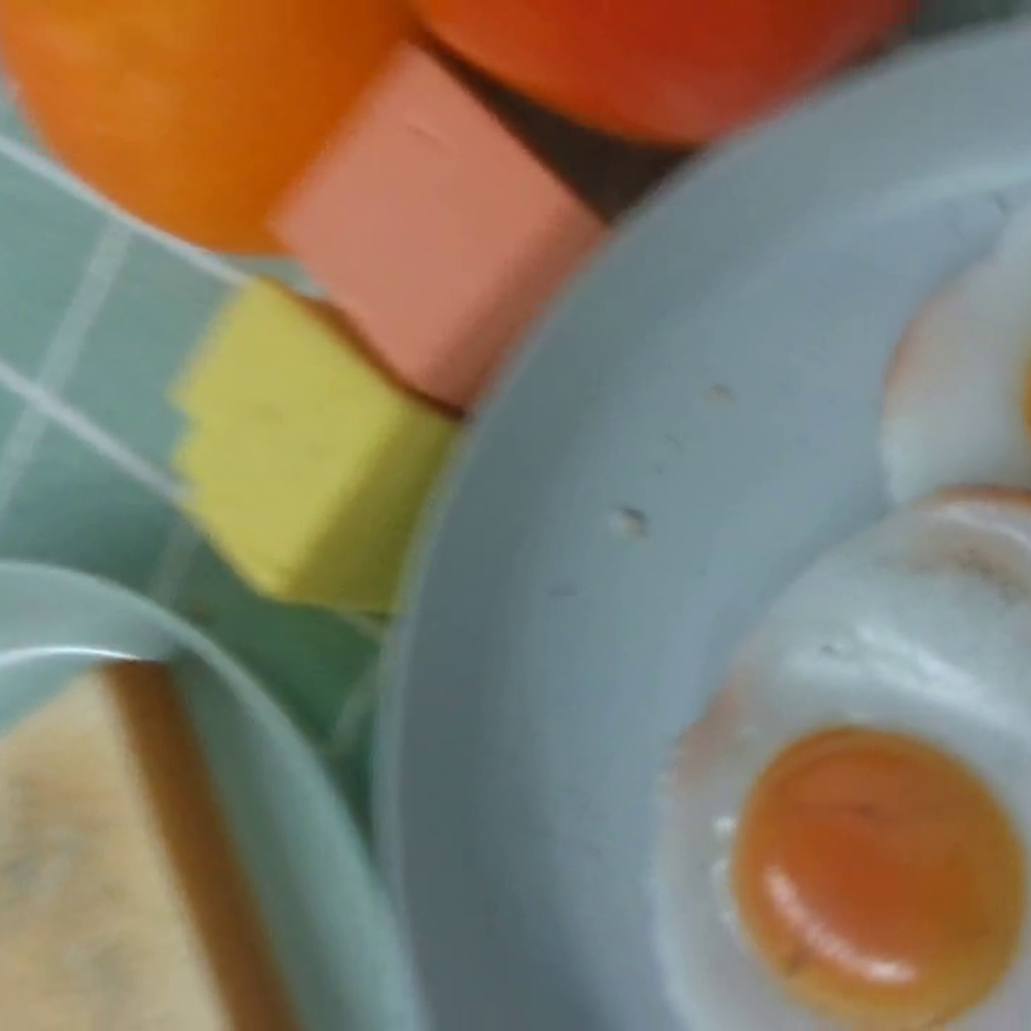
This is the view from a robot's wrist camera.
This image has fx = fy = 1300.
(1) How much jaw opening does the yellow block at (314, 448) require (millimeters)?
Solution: 43 mm
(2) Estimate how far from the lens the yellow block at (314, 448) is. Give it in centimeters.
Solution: 19.2 cm
